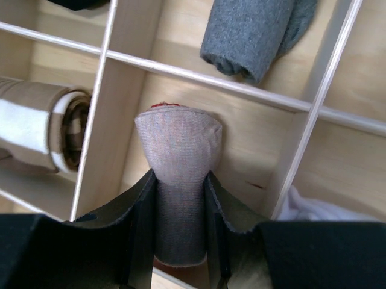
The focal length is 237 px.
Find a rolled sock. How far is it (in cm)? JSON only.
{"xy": [178, 145], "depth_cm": 12.5}
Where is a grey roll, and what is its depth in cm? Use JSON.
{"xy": [253, 33], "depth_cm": 9.8}
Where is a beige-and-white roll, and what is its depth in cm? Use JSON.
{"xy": [42, 120], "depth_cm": 14.2}
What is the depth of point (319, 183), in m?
0.144
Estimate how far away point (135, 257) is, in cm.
7.8
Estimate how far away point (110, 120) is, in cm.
14.8
